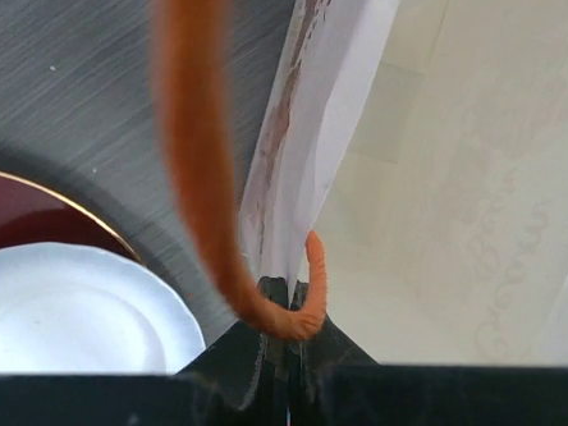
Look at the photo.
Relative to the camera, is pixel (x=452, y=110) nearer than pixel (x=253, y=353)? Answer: no
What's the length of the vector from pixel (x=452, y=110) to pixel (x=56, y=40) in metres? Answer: around 0.259 m
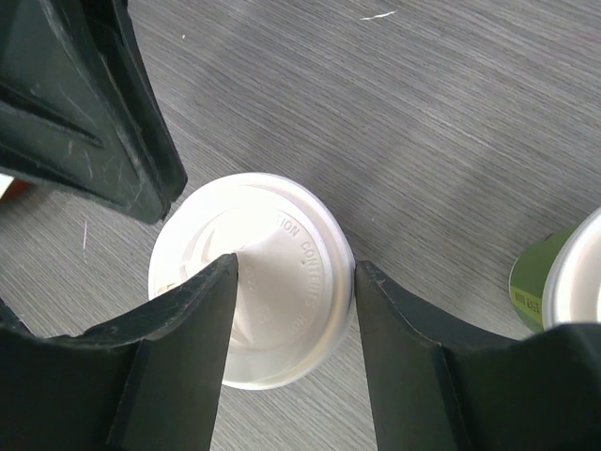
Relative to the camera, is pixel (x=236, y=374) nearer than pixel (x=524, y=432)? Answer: no
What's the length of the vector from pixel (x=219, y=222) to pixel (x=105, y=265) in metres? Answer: around 0.207 m
